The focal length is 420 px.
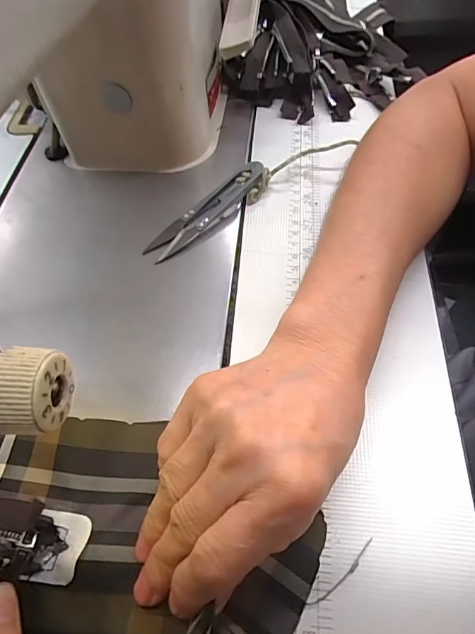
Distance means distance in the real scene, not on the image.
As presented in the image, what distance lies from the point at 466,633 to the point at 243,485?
4.53 inches

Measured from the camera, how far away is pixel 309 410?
0.521 ft

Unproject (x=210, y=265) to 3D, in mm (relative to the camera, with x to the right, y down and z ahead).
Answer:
(-18, -35, 284)

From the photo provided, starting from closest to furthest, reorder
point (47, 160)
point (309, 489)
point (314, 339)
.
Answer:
point (309, 489), point (314, 339), point (47, 160)

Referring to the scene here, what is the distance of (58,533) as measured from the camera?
7.44 inches

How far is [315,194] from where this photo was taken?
0.303 metres

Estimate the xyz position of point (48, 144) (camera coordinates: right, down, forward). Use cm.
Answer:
(-15.1, -13.7, 33.5)

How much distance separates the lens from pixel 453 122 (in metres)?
0.244

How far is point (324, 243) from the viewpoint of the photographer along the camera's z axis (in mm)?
223

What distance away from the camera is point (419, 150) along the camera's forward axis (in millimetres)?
236

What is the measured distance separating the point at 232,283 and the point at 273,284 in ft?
0.091

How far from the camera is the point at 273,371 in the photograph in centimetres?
17.4

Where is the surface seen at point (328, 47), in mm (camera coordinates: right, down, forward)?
(82, -244, 379)

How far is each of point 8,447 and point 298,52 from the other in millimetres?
347

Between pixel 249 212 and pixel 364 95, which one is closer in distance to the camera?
pixel 249 212

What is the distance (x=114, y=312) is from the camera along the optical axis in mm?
264

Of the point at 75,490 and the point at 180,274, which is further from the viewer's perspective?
the point at 180,274

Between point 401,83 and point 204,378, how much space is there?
0.325 meters

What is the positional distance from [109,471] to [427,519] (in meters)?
0.153

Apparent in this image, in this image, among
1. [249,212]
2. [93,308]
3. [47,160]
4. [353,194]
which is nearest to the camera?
[353,194]

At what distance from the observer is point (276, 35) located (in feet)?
1.157

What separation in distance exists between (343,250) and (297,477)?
4.75 inches
